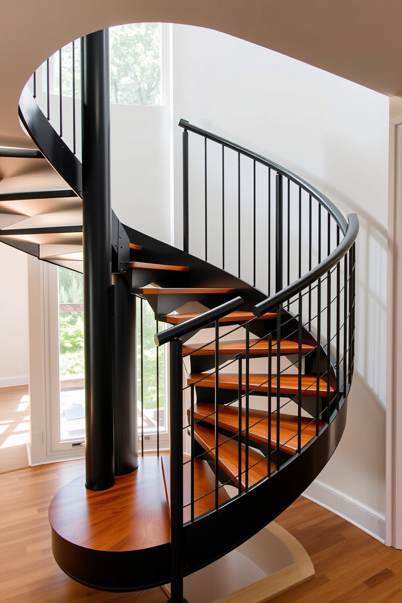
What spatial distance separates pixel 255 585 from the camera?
6.93 ft

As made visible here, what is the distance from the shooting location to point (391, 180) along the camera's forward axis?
8.06 ft

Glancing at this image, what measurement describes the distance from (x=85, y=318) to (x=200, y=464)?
115 cm

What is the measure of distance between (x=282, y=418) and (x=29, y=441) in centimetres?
285

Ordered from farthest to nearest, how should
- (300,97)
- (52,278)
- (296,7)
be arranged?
(52,278)
(300,97)
(296,7)

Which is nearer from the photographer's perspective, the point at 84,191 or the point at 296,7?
the point at 296,7

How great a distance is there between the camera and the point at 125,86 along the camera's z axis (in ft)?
14.2

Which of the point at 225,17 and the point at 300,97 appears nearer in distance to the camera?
the point at 225,17

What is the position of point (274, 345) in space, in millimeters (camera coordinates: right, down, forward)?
(430, 255, 2432)

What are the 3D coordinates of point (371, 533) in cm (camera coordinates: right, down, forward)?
(109, 148, 267)

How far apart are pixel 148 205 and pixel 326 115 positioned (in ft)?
6.15

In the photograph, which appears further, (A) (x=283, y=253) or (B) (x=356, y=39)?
(A) (x=283, y=253)

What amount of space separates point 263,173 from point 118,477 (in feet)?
8.51

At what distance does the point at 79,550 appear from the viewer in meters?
1.89

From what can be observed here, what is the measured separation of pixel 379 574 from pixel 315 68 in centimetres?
328

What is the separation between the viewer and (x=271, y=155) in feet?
11.2

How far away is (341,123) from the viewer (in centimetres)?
288

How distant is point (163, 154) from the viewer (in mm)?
4215

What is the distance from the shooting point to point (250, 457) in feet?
7.13

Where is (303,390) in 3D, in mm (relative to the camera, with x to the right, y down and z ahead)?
(543, 470, 2223)

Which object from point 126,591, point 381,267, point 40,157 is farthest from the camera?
point 381,267

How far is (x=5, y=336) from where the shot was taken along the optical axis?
6730 mm

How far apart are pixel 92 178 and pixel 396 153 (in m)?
1.79
